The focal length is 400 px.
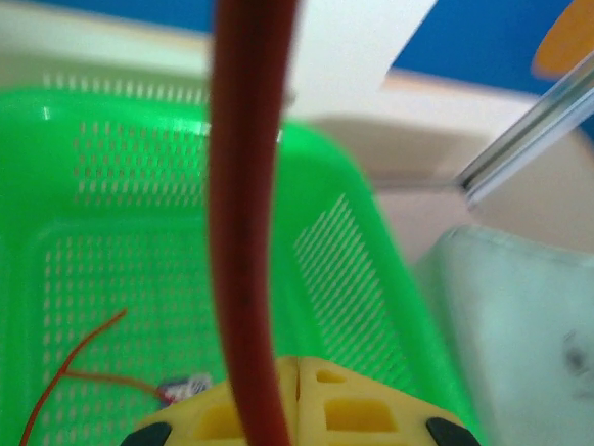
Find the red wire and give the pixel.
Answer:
(245, 240)

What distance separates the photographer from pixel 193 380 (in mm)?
267

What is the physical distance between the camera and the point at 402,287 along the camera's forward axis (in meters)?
0.266

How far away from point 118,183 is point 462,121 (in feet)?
1.264

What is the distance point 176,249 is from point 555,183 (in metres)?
0.478

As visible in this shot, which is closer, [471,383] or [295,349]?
[471,383]

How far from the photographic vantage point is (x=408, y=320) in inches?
10.12

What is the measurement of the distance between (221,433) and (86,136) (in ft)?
0.778

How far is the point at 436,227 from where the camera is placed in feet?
1.589

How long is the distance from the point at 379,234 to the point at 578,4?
29.7cm

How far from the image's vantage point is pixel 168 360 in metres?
0.267

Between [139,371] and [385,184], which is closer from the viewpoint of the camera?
[139,371]

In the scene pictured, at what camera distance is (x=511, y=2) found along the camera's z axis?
33.9 centimetres

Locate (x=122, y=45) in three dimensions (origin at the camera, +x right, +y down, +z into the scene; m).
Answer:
(-0.114, -0.115, 0.259)

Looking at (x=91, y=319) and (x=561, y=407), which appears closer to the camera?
(x=91, y=319)

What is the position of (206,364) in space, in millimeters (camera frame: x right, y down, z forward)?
(-63, 98, 277)

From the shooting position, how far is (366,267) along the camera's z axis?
0.935 feet

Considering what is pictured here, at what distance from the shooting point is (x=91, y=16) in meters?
0.238
